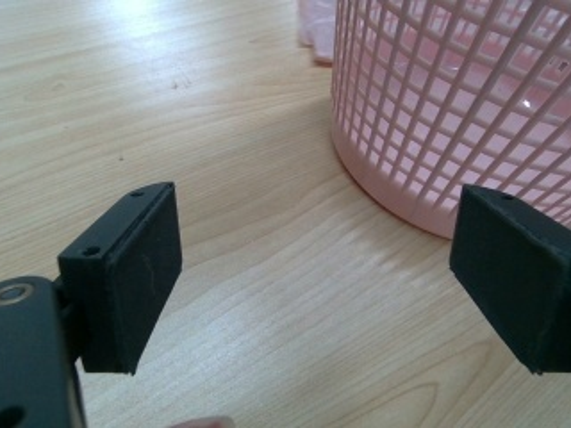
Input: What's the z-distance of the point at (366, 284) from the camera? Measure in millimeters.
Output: The point at (366, 284) appears at a camera distance of 212 mm.
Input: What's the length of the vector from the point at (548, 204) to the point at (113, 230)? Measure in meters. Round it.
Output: Measured in 3D, the distance from the point at (548, 204) to the point at (113, 230) is 0.19 m.
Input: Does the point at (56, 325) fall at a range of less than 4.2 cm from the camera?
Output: no
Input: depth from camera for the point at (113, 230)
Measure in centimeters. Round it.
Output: Seen from the camera, the point at (113, 230) lies at a depth of 8 cm.
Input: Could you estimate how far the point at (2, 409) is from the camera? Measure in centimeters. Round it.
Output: The estimated depth of the point at (2, 409) from the camera is 5 cm.
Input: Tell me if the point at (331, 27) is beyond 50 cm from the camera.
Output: no
